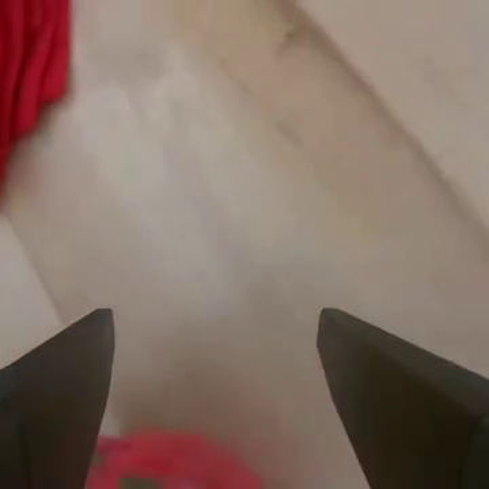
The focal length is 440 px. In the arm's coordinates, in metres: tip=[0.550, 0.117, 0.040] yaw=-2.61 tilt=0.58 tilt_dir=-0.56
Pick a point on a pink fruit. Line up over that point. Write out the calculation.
Pink fruit: at (171, 466)
Spot straight below the gripper: (249, 321)
Offset right in the image ≈ -0.026 m
Offset up in the image ≈ -0.048 m
Image right, in the arm's axes = (cos(yaw), sin(yaw)) = (cos(-2.61), sin(-2.61)) = (-0.862, -0.507)
Image up, in the arm's axes = (-sin(yaw), cos(yaw)) = (0.507, -0.862)
Move = offset right × image right + offset up × image up = -0.026 × (-0.862, -0.507) + (-0.048) × (0.507, -0.862) = (-0.002, 0.055) m
New position = tip + move = (0.550, 0.117) + (-0.002, 0.055) = (0.548, 0.172) m
Length of the move = √((-0.002)² + 0.055²) = 0.055 m
Lined up to begin with (within 0.02 m)? 0.055 ≥ 0.02, so no
